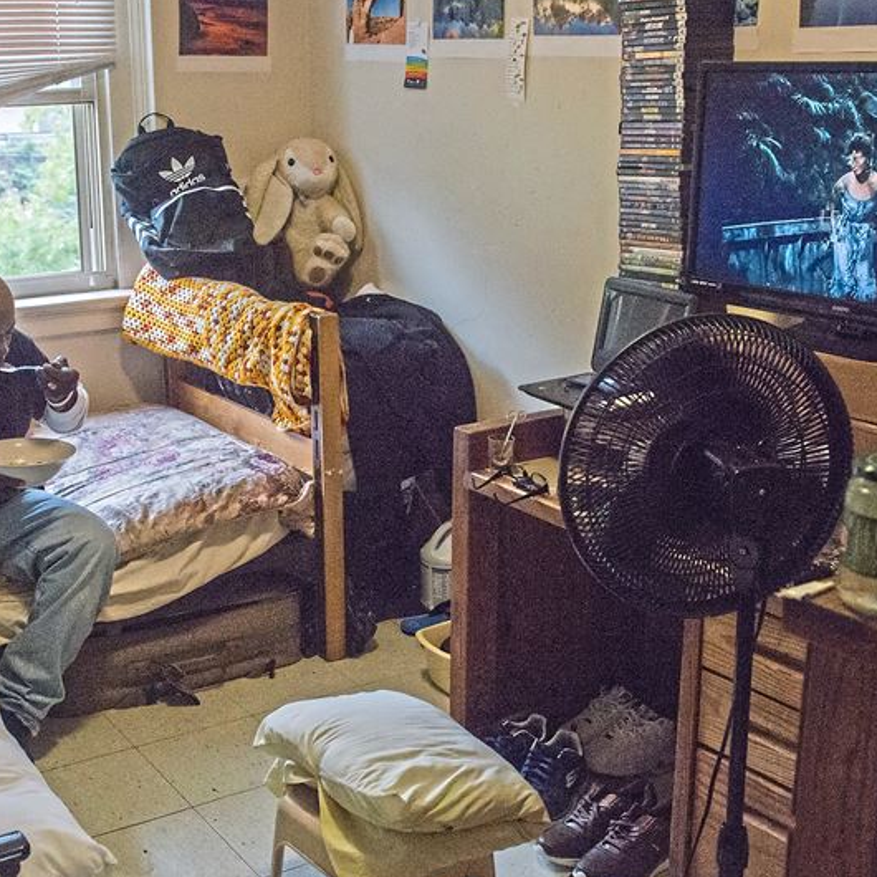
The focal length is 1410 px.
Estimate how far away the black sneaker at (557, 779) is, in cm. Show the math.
Opposite edges: (533, 747), (571, 806)
True size across the view ≈ 13.6 cm
Apparent size = √((571 − 533)² + (806 − 747)²) = 70 px
Distance from the camera = focal length × true size / apparent size = 1410 × 13.6 / 70 = 273.9 cm
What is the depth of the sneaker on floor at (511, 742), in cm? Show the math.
Opposite edges: (542, 715), (504, 759)
True size across the view ≈ 11.6 cm
Apparent size = √((542 − 504)² + (759 − 715)²) = 58 px
Distance from the camera = focal length × true size / apparent size = 1410 × 11.6 / 58 = 282.0 cm
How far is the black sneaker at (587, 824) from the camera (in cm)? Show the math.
Opposite edges: (552, 864), (642, 780)
True size across the view ≈ 22.6 cm
Apparent size = √((642 − 552)² + (864 − 780)²) = 123 px
Distance from the camera = focal length × true size / apparent size = 1410 × 22.6 / 123 = 259.1 cm
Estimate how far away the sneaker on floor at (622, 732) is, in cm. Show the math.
Opposite edges: (570, 726), (675, 727)
True size across the view ≈ 19.9 cm
Apparent size = √((675 − 570)² + (727 − 726)²) = 105 px
Distance from the camera = focal length × true size / apparent size = 1410 × 19.9 / 105 = 267.2 cm
